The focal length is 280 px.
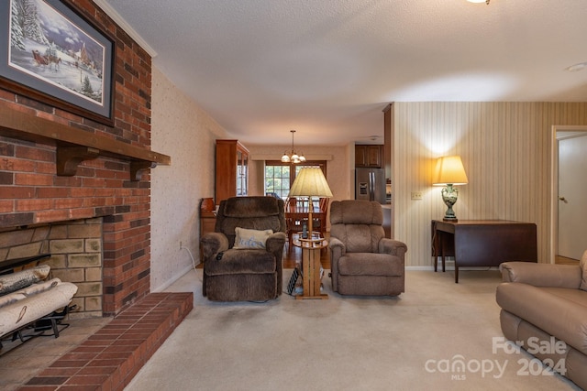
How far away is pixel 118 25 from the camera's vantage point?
2057mm

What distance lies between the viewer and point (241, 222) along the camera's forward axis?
325cm

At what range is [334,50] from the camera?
8.06 ft

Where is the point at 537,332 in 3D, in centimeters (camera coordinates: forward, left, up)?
(173, -152, -86)

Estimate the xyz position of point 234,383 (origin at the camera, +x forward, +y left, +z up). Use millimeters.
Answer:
(1561, 333, -1060)

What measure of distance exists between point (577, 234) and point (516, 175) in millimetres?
1759

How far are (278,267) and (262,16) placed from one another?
2148 mm

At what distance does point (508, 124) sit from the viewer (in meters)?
3.90

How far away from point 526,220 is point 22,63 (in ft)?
17.4

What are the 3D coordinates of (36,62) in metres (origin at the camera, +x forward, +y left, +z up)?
(1.39, 1.29, 0.67)

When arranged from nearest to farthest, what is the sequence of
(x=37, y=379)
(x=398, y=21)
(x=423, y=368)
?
(x=37, y=379) < (x=423, y=368) < (x=398, y=21)

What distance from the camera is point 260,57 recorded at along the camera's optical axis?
2.58 meters

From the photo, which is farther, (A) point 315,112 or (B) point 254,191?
(B) point 254,191

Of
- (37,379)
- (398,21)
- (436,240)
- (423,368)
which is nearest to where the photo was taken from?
(37,379)

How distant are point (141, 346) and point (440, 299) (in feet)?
8.70

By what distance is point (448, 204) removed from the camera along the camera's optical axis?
145 inches

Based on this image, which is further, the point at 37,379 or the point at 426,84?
the point at 426,84

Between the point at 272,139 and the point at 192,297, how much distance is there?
4.64 meters

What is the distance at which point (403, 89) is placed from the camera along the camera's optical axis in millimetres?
3418

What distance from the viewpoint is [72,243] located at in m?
2.06

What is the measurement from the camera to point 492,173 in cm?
391

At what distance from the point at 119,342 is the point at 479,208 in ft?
14.3

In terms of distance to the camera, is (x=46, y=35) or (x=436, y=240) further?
(x=436, y=240)
